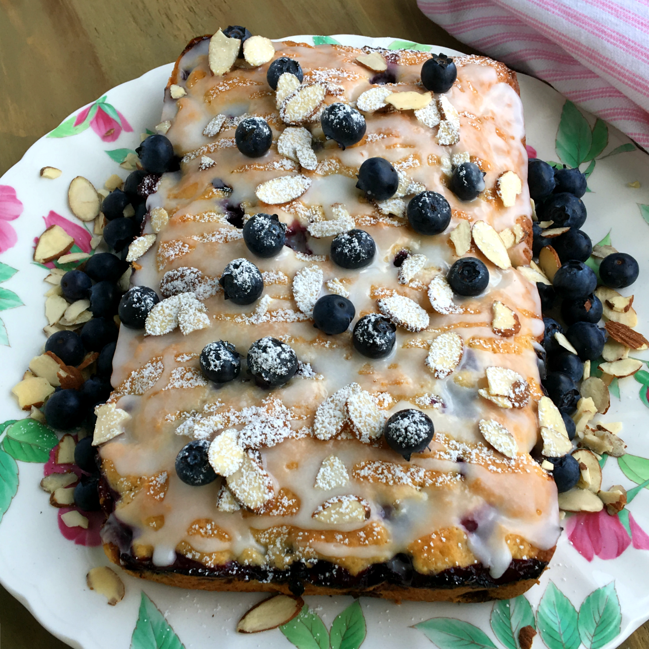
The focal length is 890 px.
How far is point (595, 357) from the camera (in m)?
0.393
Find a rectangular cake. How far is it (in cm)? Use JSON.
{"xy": [313, 385], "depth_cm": 33.2}
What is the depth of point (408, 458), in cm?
31.6
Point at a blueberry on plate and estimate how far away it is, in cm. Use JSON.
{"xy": [409, 431], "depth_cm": 30.9}
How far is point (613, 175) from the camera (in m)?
0.446
